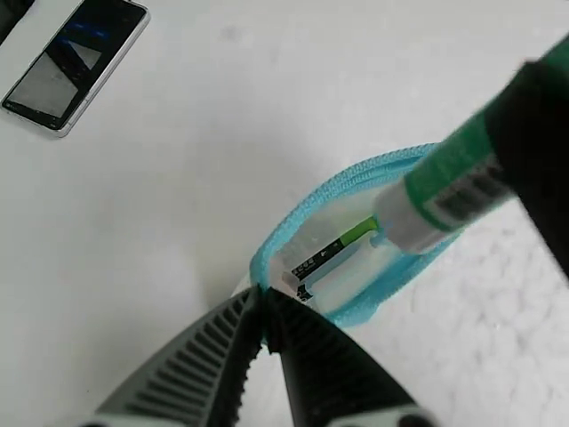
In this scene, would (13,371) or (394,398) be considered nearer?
(394,398)

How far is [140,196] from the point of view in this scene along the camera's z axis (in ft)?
1.071

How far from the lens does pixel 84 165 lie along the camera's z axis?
33.7 cm

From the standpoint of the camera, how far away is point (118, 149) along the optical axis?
13.23 inches

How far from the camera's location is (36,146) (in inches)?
13.58

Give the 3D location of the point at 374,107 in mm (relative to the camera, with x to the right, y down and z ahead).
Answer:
(71, -82, 318)

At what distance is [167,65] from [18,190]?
0.164 meters

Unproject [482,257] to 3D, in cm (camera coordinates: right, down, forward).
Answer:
(14.2, 3.4, 29.0)

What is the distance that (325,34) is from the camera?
1.095 feet

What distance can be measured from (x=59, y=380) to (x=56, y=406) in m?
0.019

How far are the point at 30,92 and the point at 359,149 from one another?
11.48 inches

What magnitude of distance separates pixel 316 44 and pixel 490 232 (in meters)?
0.200

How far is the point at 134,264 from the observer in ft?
1.038

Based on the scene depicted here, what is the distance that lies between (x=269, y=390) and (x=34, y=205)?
24.2 cm

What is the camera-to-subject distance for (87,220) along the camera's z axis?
32.7 centimetres

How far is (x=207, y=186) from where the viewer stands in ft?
1.057

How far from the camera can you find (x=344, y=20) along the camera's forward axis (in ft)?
1.096

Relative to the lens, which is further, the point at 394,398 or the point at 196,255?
the point at 196,255

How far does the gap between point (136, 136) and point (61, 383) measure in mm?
200

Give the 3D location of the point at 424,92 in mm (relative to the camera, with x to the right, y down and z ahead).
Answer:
(110, -92, 316)

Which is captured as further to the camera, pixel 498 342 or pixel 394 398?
pixel 498 342
